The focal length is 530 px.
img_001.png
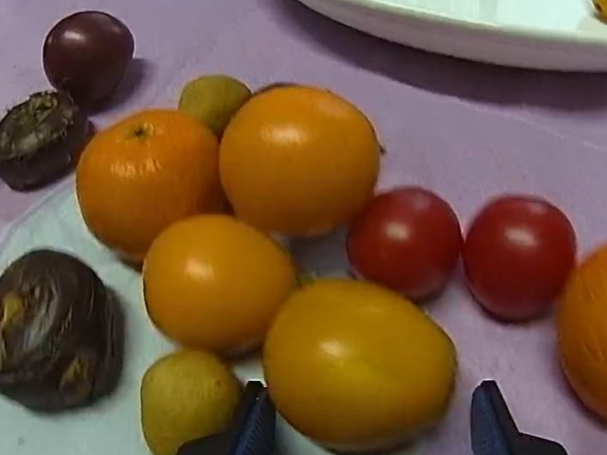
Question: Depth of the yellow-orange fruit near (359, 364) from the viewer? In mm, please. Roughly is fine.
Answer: 102 mm

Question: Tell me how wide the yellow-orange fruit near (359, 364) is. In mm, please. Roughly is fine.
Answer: 42 mm

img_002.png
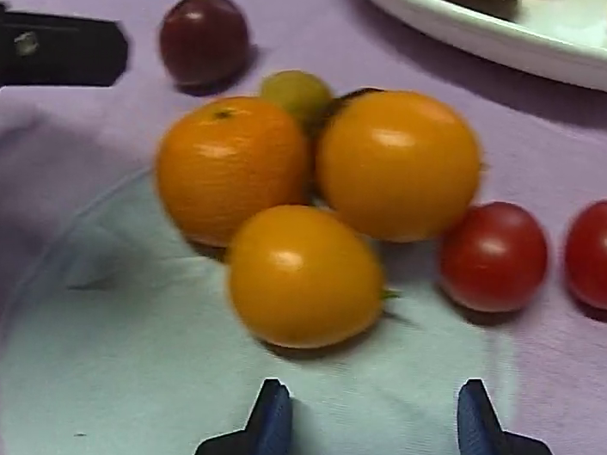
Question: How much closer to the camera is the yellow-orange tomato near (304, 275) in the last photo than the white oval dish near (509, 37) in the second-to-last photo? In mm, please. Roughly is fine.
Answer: 43 mm

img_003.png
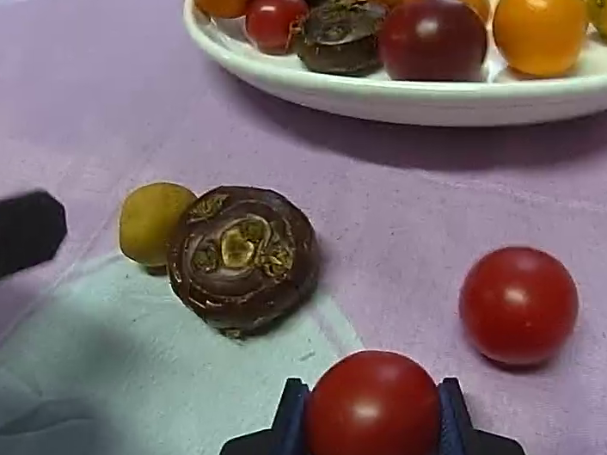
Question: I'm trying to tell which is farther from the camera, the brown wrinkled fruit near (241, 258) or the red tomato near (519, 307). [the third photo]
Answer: The brown wrinkled fruit

